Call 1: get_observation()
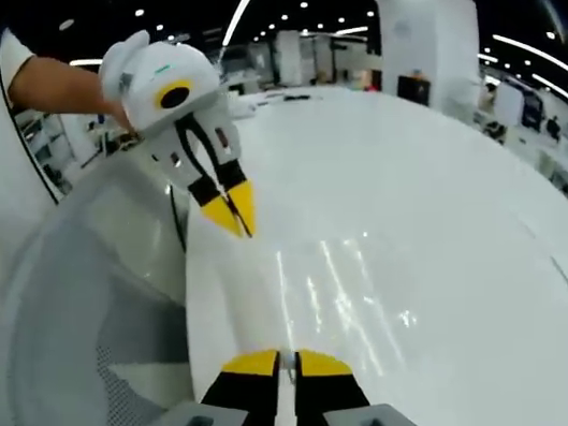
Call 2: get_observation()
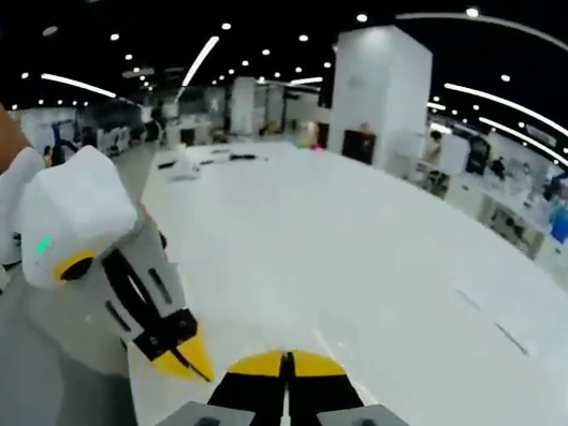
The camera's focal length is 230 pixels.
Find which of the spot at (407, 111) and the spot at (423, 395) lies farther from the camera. spot at (407, 111)
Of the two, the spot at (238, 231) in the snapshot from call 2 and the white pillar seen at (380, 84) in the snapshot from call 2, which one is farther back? white pillar seen at (380, 84) in the snapshot from call 2
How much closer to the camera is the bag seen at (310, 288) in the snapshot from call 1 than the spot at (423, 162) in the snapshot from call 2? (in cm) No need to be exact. 186
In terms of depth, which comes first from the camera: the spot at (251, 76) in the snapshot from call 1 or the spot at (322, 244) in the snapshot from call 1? spot at (322, 244) in the snapshot from call 1
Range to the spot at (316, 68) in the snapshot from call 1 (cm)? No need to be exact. 428
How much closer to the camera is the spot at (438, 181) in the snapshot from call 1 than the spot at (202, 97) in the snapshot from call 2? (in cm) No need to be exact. 401
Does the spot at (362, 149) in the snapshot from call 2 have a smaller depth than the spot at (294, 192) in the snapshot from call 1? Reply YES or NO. NO
